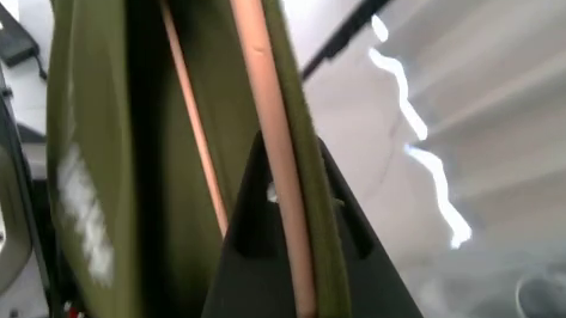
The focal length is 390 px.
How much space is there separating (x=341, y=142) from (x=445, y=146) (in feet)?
1.246

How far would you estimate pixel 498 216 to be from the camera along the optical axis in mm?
1326

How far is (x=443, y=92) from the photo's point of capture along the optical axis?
55.20 inches

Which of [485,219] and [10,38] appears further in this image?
[485,219]

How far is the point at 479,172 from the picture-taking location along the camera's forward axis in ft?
4.426

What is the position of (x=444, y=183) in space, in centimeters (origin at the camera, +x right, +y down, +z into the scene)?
(59.3, 9.0, 147.7)

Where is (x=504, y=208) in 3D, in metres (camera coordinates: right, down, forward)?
(0.711, 0.160, 1.301)

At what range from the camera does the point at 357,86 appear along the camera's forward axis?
1.489 metres

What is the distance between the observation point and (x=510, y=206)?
4.199 feet

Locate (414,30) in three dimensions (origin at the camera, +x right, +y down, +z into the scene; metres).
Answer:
(0.482, -0.475, 1.453)

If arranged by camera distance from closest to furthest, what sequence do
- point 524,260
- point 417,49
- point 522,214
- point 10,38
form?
point 524,260 < point 10,38 < point 522,214 < point 417,49

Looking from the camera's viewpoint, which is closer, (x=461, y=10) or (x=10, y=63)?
(x=10, y=63)

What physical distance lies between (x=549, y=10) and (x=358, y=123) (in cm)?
63.3

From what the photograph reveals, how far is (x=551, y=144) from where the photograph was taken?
3.726ft

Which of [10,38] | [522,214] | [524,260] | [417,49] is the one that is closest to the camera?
[524,260]

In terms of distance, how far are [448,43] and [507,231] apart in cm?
65.1

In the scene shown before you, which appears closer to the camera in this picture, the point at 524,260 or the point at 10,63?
the point at 524,260

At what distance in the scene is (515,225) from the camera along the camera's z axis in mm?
1277

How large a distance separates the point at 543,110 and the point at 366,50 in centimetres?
66.1

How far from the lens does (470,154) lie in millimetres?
1363

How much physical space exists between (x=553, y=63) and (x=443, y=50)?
0.357 m

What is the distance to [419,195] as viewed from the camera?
4.722 feet

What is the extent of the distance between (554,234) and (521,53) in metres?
0.534
